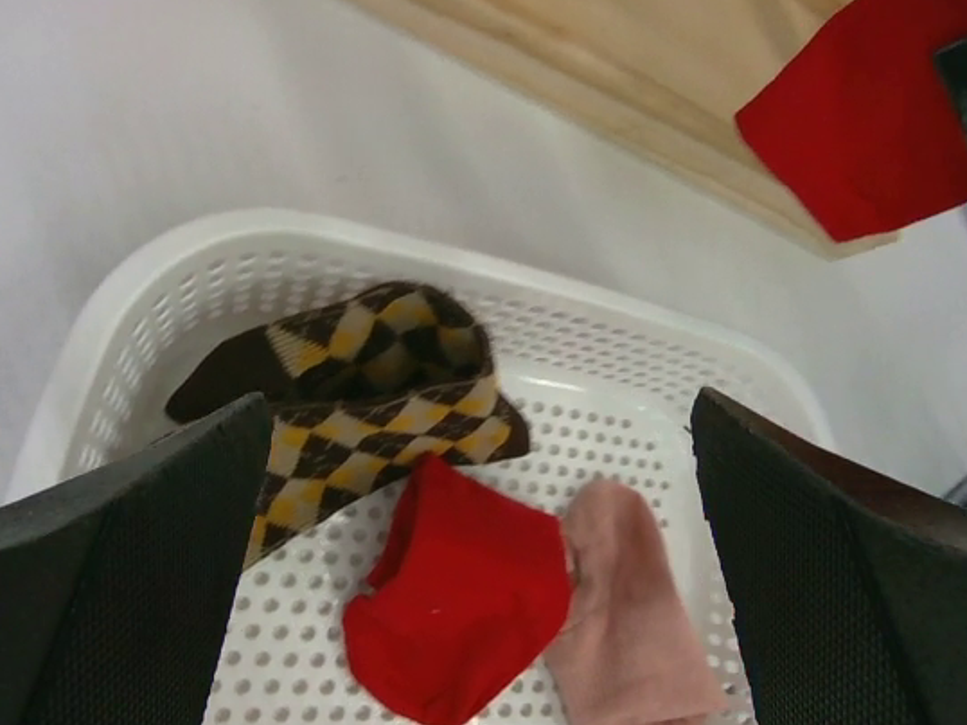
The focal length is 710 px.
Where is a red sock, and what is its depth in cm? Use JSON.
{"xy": [470, 583], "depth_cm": 29.1}
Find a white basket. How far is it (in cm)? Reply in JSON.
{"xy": [606, 369], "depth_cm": 38.1}
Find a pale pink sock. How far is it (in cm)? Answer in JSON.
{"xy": [626, 661], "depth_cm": 34.1}
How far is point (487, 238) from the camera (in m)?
0.40
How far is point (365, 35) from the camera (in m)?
0.39
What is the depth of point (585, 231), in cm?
43.2
